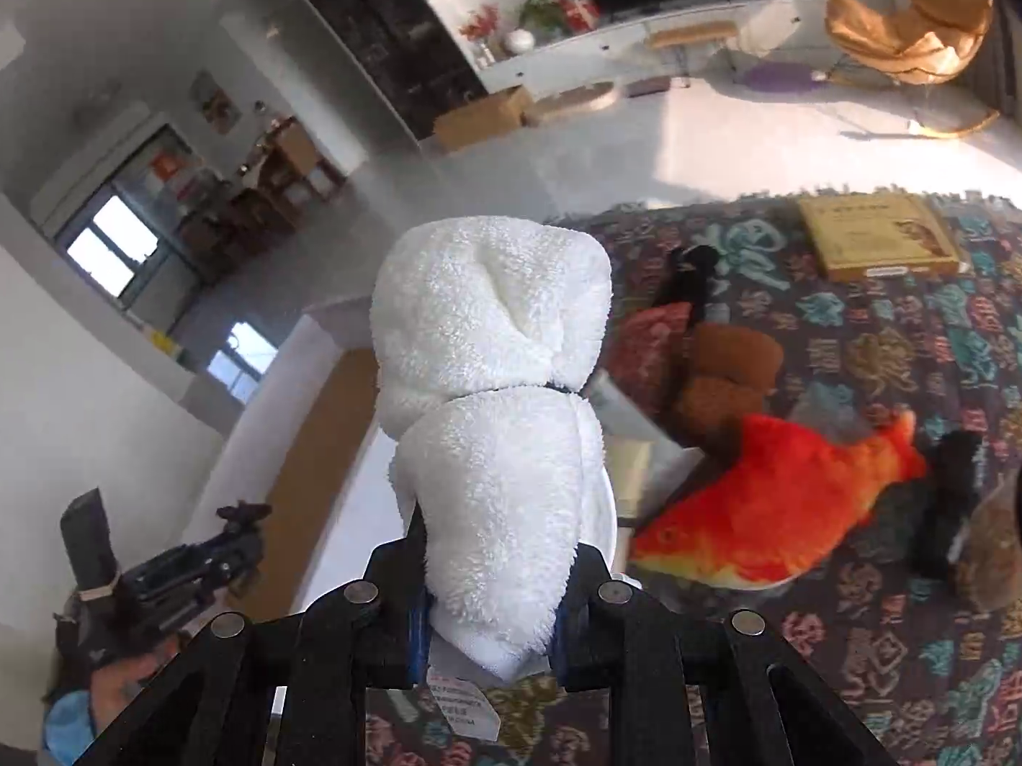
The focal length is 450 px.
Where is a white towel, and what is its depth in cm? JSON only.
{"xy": [485, 310], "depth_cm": 10.4}
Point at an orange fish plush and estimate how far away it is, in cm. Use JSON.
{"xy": [793, 495], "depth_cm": 23.9}
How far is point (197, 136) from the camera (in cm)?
360.4
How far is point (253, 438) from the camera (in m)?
0.577
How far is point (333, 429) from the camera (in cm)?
60.4
